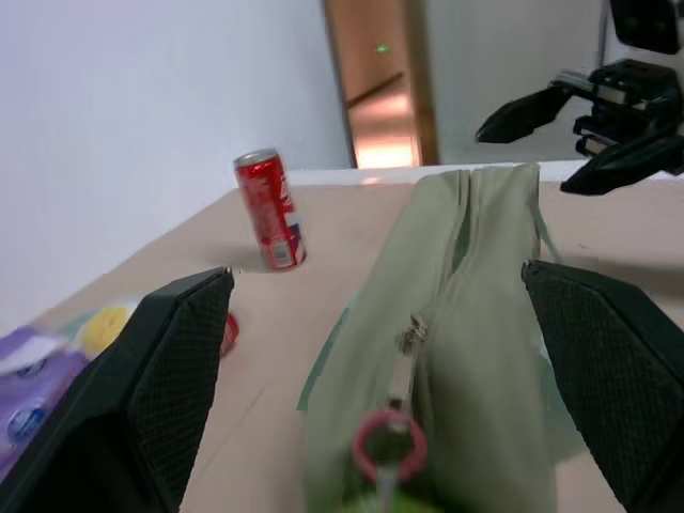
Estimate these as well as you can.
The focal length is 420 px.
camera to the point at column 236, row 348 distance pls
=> Its depth is about 41.4 centimeters.
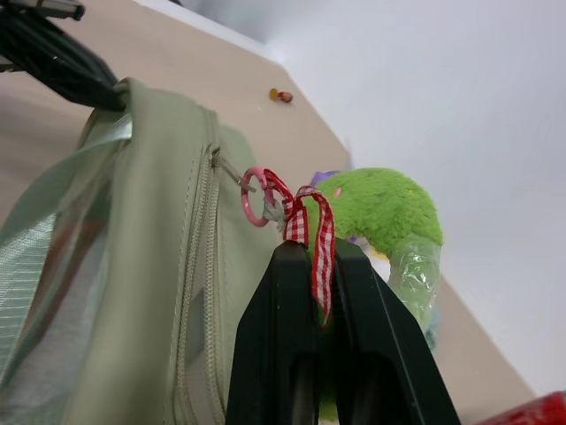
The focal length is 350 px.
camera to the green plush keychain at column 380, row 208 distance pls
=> Its depth is about 11.2 centimeters.
